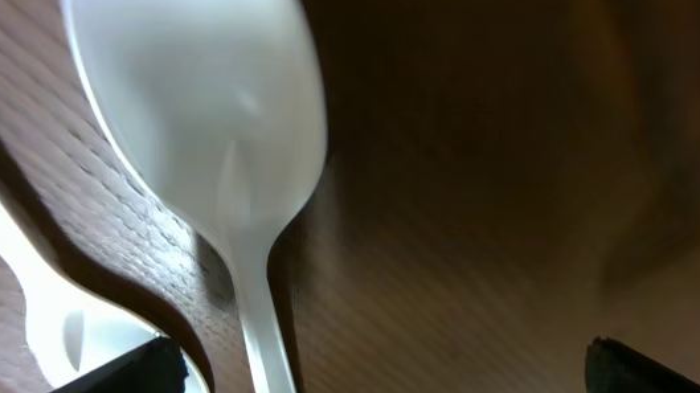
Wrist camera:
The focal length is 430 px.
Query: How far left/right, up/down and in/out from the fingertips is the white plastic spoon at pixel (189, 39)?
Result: About 3.0 centimeters left, 6.7 centimeters up and 0.5 centimeters forward.
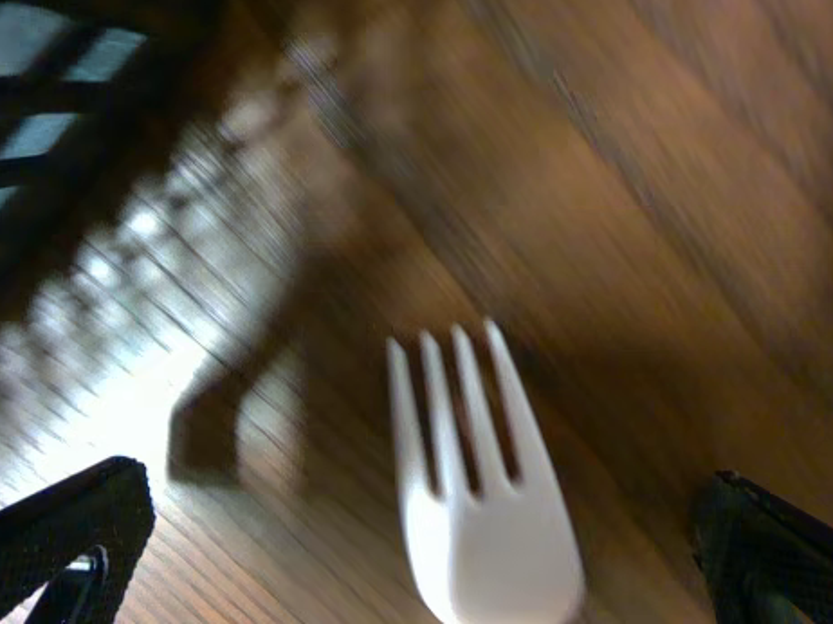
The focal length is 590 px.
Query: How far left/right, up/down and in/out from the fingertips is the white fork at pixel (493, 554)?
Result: About 1.3 centimeters right, 0.8 centimeters down and 0.2 centimeters back.
